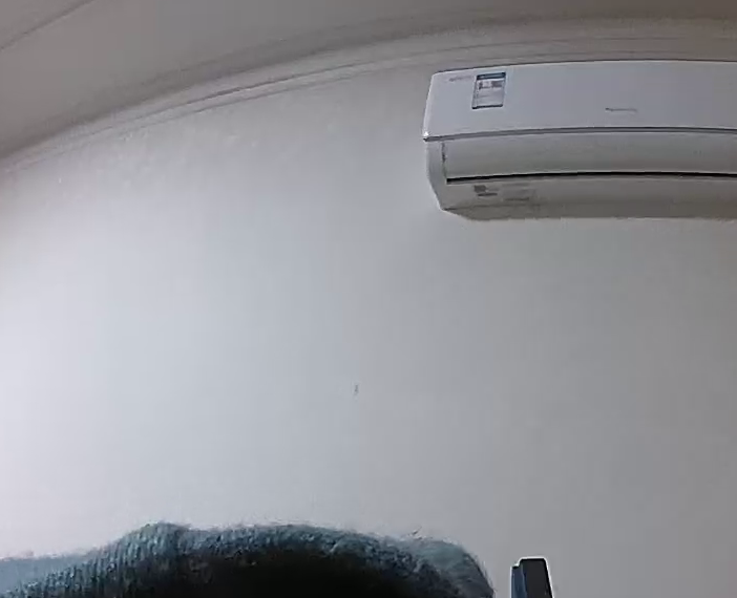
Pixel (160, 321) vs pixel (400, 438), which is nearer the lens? pixel (400, 438)
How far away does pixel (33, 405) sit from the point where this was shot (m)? 1.69 m
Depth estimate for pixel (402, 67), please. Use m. 1.74 m
